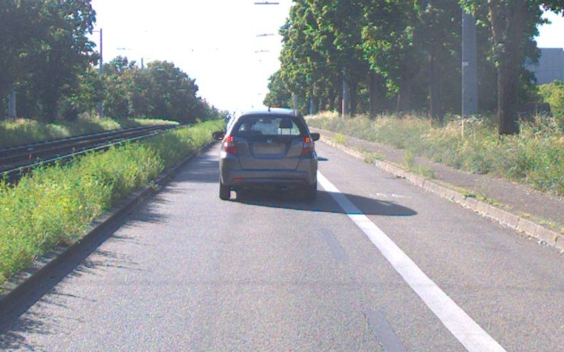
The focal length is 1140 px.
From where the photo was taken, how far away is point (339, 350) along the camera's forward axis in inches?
293

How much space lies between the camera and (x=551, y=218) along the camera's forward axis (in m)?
15.1

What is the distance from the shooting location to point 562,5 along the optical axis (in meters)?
29.5

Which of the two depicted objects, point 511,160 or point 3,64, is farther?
point 3,64

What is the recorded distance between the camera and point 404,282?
33.9 feet

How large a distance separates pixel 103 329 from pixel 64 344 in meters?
0.51

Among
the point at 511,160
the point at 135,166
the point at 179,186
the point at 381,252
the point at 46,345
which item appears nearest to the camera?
the point at 46,345

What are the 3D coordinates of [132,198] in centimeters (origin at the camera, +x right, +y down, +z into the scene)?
(-230, 32, 1766)

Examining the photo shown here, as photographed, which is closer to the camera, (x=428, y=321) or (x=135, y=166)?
(x=428, y=321)

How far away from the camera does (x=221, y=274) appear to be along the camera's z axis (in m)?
10.6

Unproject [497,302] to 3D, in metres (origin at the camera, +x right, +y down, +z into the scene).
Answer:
(1.76, 0.98, 9.41)

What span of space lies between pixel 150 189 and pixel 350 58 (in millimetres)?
45456

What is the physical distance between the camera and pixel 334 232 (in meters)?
14.3

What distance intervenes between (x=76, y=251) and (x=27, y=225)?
583 mm

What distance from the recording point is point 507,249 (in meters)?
13.0

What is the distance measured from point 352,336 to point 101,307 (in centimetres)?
210

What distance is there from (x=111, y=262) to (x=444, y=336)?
4516mm

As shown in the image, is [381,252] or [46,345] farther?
[381,252]

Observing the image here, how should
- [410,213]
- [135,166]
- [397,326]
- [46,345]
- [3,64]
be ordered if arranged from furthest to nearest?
1. [3,64]
2. [135,166]
3. [410,213]
4. [397,326]
5. [46,345]

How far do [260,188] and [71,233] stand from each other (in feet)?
23.5

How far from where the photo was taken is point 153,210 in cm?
1715

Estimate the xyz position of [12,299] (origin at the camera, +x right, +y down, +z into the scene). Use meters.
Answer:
(-2.02, 0.88, 8.63)

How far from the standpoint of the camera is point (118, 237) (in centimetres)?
1351
